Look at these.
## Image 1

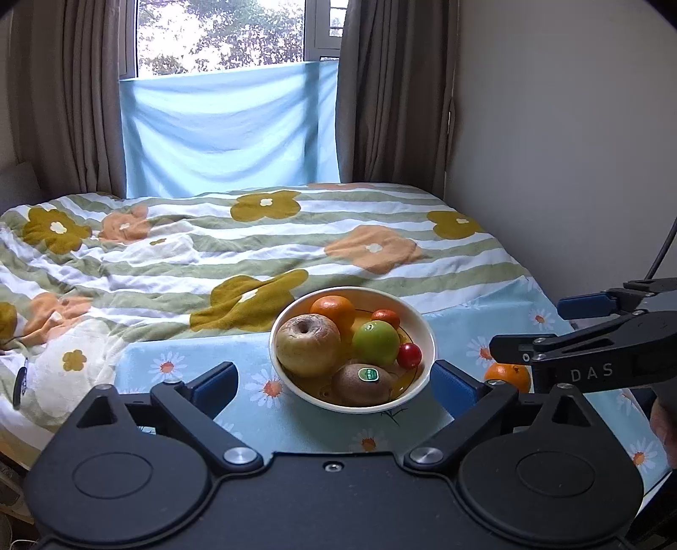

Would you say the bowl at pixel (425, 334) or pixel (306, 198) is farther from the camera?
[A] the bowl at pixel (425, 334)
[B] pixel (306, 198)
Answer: [B]
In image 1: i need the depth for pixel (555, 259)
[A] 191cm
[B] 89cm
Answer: [B]
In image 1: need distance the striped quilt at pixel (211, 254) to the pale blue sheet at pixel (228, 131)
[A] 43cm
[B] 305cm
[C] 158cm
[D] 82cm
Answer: [D]
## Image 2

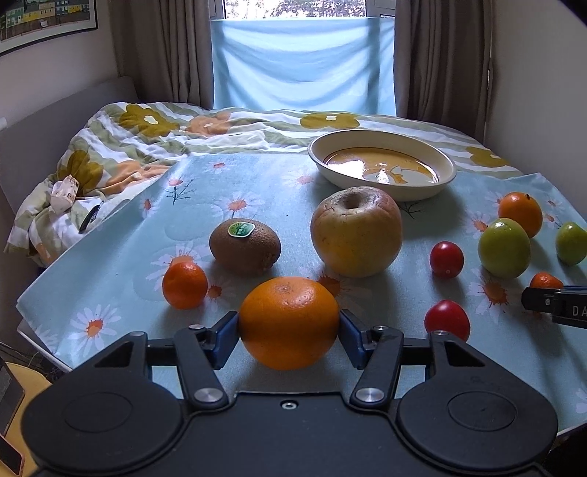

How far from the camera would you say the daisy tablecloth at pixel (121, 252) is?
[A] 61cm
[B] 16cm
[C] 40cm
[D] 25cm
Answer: [D]
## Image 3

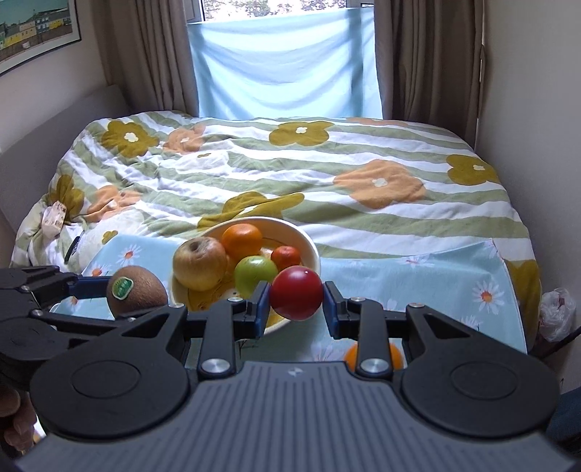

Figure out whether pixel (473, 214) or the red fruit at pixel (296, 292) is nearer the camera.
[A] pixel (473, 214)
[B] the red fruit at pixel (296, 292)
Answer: [B]
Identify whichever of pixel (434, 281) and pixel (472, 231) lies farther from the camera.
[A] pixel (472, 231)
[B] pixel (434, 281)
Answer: [A]
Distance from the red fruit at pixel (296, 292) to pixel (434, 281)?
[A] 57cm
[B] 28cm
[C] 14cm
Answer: [B]
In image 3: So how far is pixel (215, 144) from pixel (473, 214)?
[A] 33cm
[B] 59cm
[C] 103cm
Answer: [C]
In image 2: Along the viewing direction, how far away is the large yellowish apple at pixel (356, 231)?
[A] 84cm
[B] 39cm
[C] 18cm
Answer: [C]
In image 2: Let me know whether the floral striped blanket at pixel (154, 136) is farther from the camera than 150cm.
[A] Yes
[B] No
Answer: [B]
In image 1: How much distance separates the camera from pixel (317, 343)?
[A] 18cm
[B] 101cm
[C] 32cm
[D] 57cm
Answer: [C]
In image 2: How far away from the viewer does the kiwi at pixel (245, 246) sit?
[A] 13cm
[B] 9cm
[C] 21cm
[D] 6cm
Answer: [C]
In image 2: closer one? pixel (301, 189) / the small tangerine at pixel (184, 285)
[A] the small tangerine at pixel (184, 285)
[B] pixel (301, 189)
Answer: [A]
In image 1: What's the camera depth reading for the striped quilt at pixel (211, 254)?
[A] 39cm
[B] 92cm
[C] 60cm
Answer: [B]
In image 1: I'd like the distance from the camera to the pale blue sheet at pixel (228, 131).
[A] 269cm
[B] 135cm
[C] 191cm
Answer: [B]
